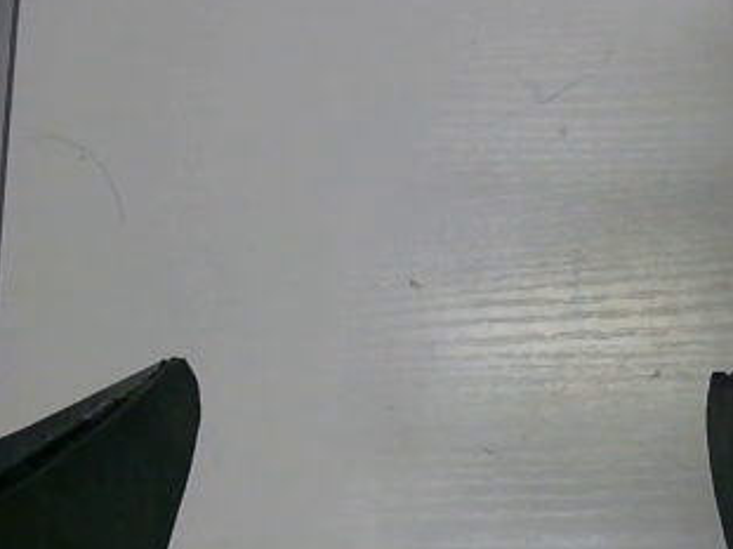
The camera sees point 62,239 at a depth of 0.337 meters.
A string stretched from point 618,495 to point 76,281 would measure 0.196 meters.
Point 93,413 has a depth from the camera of 0.122 meters.
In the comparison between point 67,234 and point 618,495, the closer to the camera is point 618,495.
